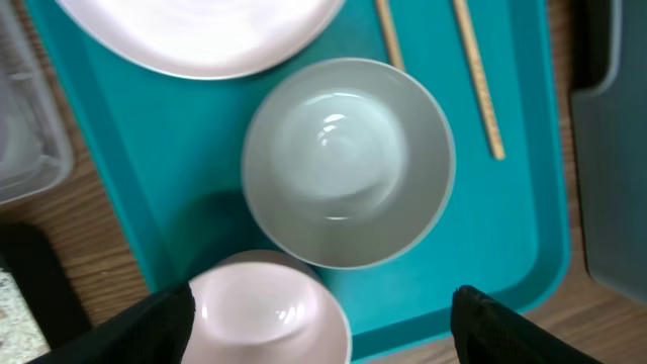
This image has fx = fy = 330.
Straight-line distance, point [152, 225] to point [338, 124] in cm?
14.7
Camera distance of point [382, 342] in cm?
25.6
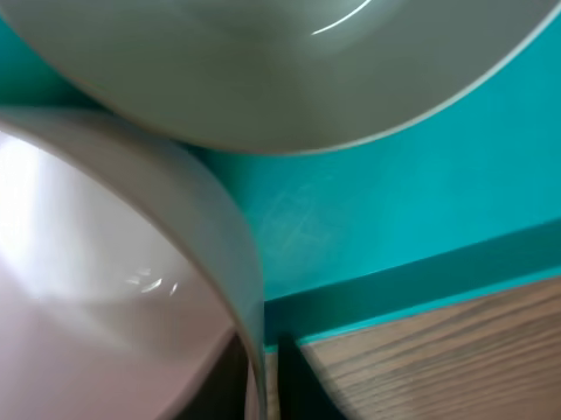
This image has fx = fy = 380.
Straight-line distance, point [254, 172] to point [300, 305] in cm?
6.3
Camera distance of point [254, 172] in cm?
13.5
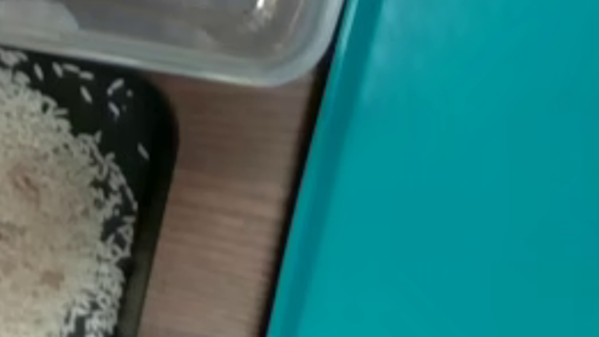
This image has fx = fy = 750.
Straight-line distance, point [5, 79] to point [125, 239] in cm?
8.3
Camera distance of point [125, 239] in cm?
31.7
